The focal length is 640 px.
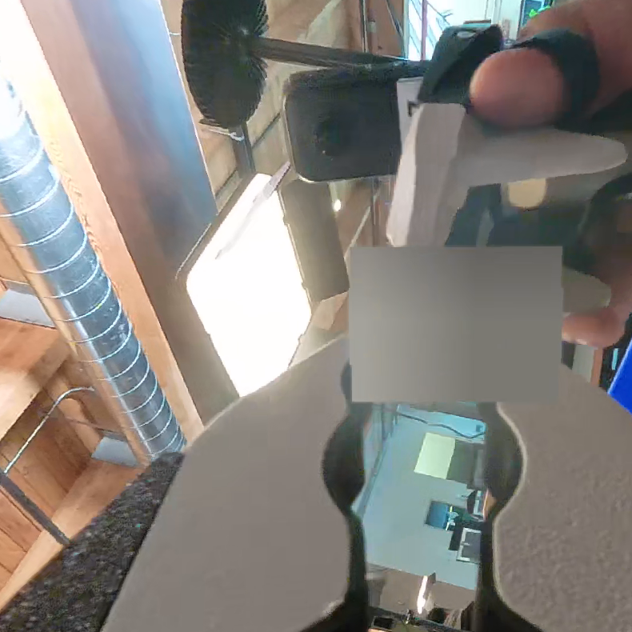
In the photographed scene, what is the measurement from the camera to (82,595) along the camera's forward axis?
75mm

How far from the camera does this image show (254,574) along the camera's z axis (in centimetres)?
7.4

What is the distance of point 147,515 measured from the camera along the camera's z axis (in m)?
0.086

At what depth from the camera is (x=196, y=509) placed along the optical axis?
8.6 centimetres

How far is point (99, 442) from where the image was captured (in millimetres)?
4247

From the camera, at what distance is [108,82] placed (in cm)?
256.9

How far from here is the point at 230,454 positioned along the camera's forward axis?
95 mm
